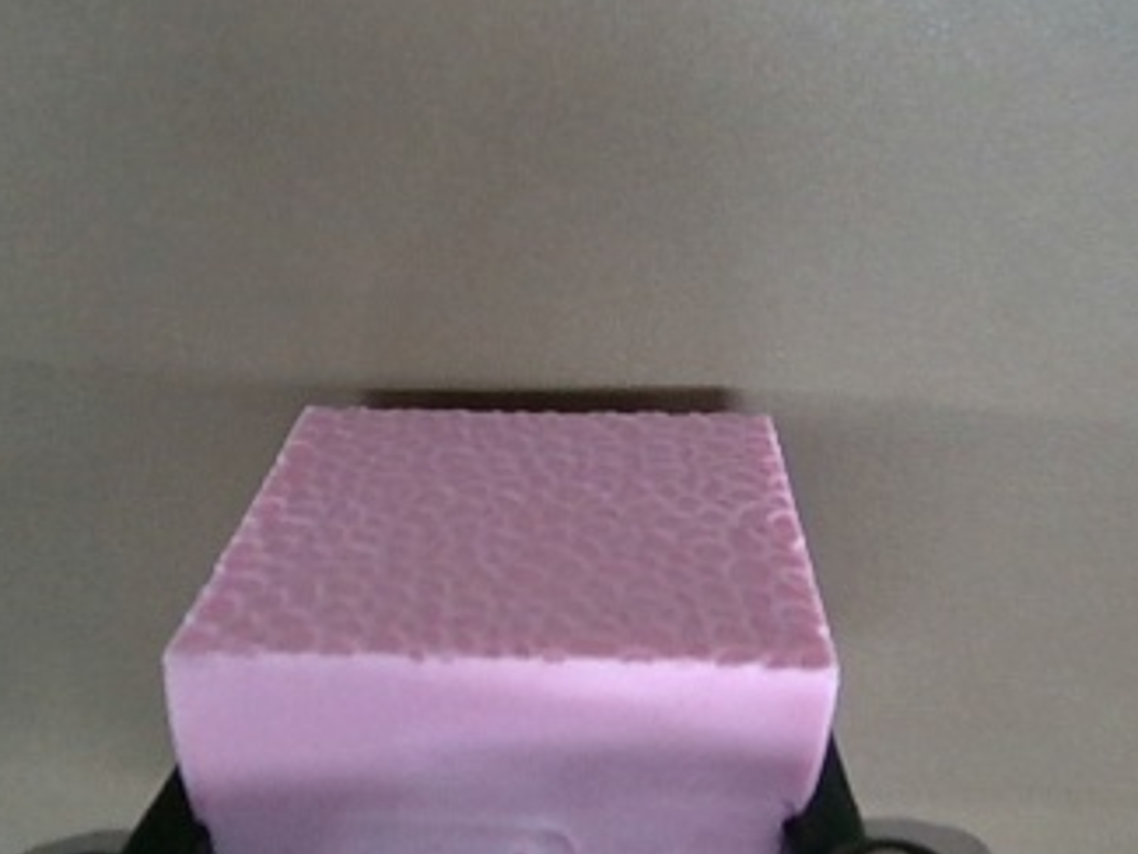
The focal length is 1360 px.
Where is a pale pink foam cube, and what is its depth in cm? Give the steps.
Location: (502, 670)
Opposite edges: (176, 749), (824, 749)
Apparent size = 824 − 176 = 648 px
Physical size ≈ 5.7 cm
Distance from the camera = focal length × physical size / apparent size = 1360 × 5.7 / 648 = 12.0 cm
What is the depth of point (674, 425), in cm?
16.8
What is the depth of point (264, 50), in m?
0.17
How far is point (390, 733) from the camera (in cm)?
11.9
